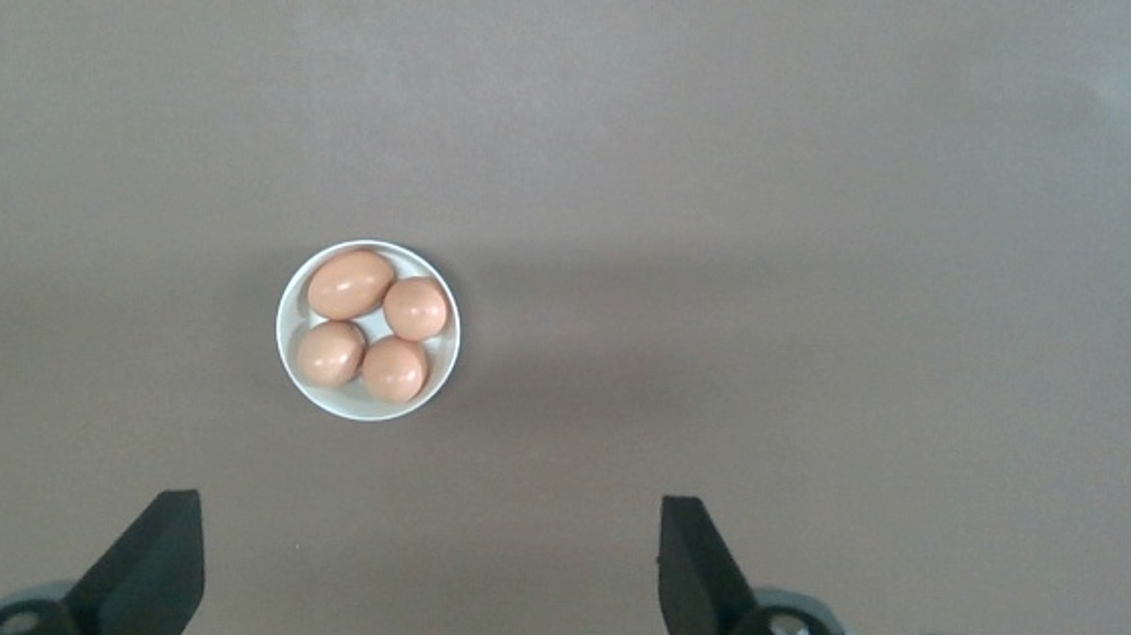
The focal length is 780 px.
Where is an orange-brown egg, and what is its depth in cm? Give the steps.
Pixel: (416, 311)
Opposite edges: (384, 308), (446, 308)
Span in the image = 446 - 384 = 62 px
Real span ≈ 4.2 cm
Distance = focal length × real span / span in the image = 780 × 4.2 / 62 = 52.8 cm
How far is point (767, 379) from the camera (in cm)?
54.9
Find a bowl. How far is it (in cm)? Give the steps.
Pixel: (349, 402)
Opposite edges: (277, 330), (458, 330)
Span in the image = 458 - 277 = 181 px
Real span ≈ 11.9 cm
Distance = focal length × real span / span in the image = 780 × 11.9 / 181 = 51.3 cm
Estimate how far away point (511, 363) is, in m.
0.55
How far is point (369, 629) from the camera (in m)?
0.57
